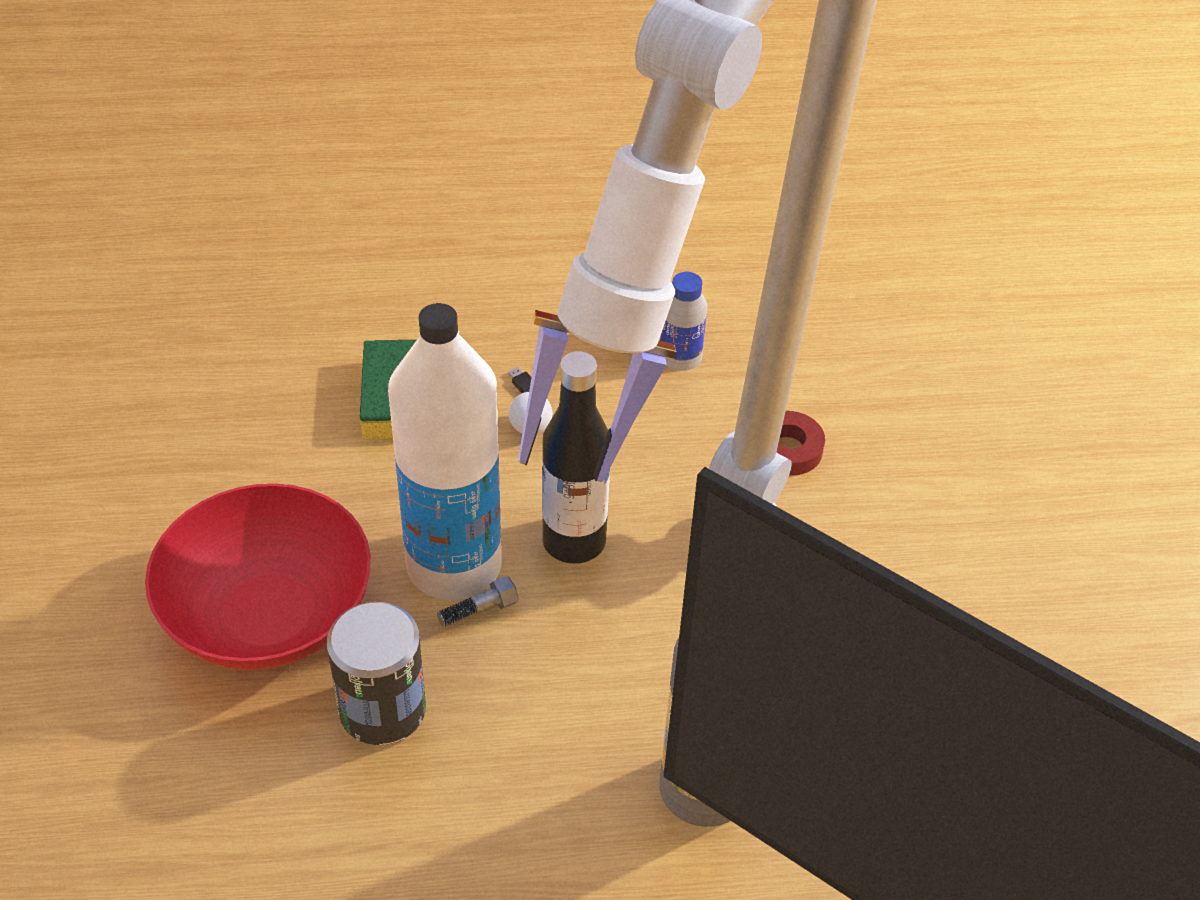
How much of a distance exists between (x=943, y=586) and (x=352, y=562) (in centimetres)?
53.9

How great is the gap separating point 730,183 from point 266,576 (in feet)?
2.423

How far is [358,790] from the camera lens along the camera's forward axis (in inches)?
51.73

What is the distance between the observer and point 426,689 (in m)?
1.381

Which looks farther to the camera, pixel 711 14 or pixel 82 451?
pixel 82 451

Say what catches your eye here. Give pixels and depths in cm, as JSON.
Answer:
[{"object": "bolt", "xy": [481, 601], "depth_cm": 142.1}]

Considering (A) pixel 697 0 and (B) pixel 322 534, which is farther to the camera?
(B) pixel 322 534

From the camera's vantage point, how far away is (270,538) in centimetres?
146.2

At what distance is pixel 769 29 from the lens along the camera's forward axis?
2.063m

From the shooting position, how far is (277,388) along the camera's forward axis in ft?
5.295

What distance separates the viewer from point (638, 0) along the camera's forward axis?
209.9cm

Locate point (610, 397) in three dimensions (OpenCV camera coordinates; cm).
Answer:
(1.1, -5.3, 161.9)

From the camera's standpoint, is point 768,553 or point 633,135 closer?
point 768,553

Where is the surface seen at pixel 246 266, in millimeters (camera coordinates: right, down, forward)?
(-383, -199, 1734)

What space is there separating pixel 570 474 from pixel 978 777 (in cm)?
53.2

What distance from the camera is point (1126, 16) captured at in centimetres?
210.6

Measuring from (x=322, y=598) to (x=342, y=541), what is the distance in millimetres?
54

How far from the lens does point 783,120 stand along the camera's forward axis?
6.347 ft
